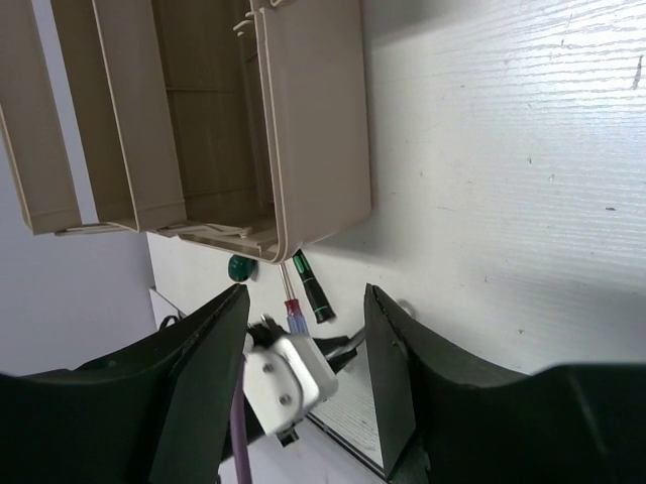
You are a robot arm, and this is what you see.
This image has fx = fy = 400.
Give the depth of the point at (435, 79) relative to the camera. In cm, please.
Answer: about 27.8 cm
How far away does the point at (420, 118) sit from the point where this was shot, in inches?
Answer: about 11.6 in
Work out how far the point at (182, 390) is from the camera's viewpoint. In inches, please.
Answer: about 3.2 in
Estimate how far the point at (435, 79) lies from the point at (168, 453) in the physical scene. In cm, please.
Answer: about 28.1 cm
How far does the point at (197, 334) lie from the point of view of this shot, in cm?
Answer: about 9.4 cm
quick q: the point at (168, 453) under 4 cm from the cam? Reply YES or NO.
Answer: NO
